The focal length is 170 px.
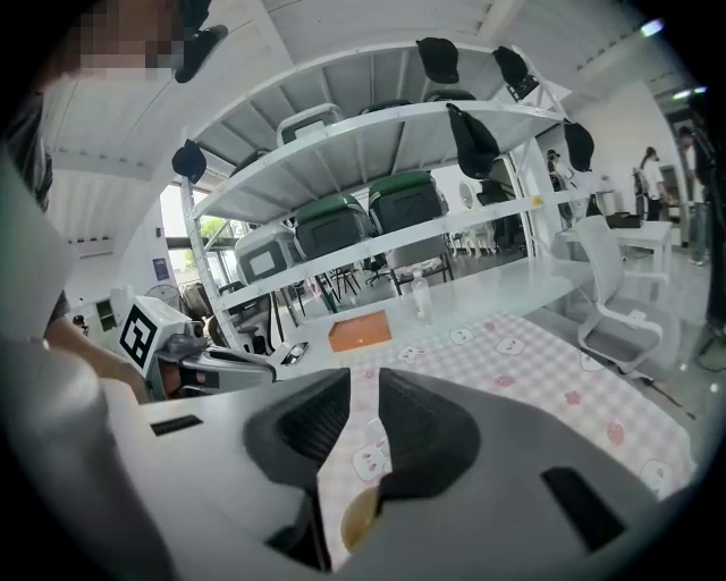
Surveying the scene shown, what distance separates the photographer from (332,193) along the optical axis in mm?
1052

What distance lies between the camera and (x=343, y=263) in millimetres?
532

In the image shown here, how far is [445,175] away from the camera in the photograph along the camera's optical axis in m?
3.030

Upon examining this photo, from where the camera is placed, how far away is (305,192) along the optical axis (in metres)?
0.886

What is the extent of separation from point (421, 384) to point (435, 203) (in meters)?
0.704

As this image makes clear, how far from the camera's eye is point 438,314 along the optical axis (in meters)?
0.709

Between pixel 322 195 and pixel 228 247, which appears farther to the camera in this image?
pixel 228 247

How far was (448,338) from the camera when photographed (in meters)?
0.524

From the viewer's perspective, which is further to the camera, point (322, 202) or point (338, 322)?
point (338, 322)

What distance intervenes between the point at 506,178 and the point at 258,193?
5231 mm

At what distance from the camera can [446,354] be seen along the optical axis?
0.458 meters

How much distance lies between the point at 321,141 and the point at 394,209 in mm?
362

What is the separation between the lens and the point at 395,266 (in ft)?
4.317

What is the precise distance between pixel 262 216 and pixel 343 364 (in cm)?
99.6

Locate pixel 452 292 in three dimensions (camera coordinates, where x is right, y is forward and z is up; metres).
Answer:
(0.504, 0.921, -0.037)

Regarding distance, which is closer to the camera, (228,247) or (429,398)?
(429,398)

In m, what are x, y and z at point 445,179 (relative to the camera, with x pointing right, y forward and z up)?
(1.697, 3.067, 2.234)
